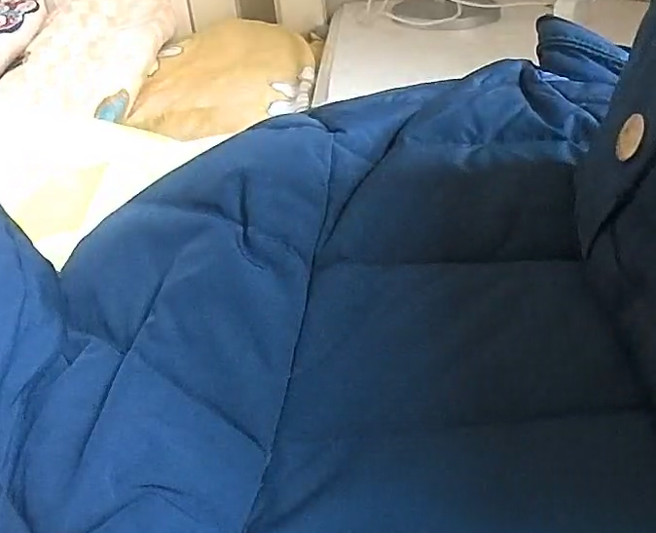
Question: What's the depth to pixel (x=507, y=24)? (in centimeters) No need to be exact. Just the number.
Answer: 76

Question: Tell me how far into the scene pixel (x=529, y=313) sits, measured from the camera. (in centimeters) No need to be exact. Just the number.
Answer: 15

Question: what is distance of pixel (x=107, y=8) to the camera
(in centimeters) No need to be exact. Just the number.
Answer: 79

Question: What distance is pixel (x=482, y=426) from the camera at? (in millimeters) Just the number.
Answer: 129

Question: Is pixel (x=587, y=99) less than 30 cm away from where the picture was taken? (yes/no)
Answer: Yes.

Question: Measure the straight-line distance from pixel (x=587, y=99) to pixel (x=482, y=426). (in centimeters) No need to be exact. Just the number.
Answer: 15

